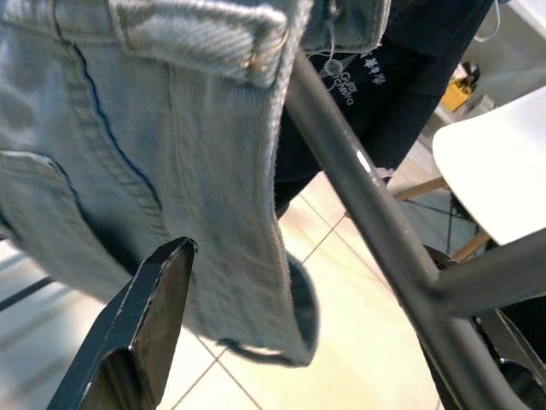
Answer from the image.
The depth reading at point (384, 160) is 52.0 cm.
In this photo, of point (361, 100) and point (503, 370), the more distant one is point (361, 100).
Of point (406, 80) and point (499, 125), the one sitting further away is point (499, 125).
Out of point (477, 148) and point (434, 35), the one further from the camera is point (477, 148).
